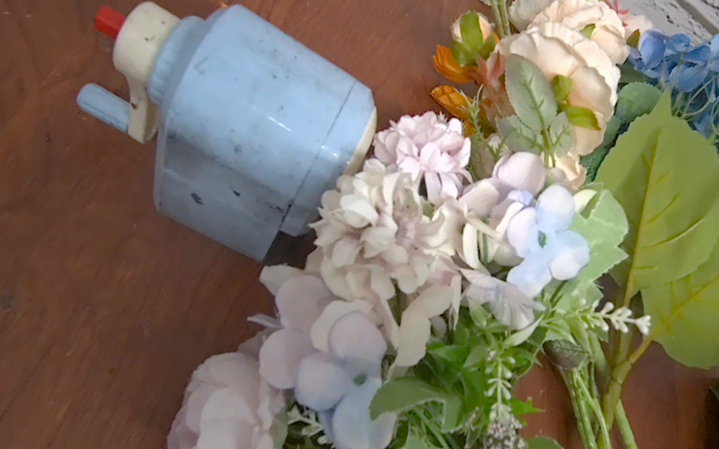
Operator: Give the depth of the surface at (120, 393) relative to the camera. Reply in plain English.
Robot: The camera is 21.1cm from the surface at (120, 393).
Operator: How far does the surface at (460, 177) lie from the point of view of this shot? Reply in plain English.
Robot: It's 19.9cm away.
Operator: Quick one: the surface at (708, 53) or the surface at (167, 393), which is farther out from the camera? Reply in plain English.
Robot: The surface at (708, 53) is farther.
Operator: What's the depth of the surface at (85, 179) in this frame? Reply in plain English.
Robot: 24.1cm.
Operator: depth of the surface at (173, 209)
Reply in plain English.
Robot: About 23.2cm from the camera.
